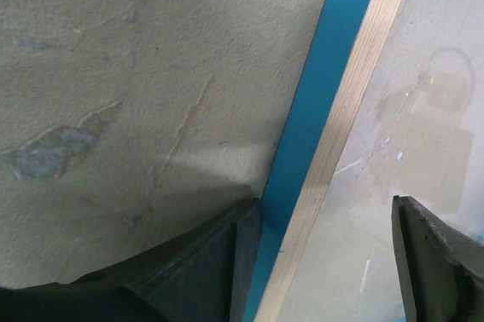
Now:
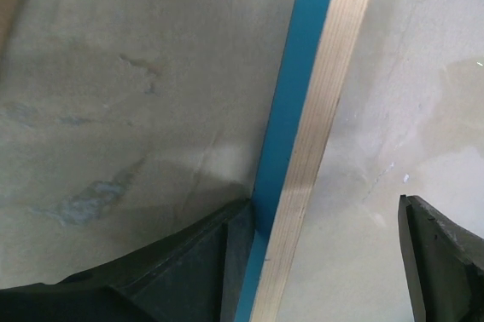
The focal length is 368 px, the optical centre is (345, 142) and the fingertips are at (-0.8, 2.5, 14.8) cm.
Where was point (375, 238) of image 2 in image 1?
[369, 235]
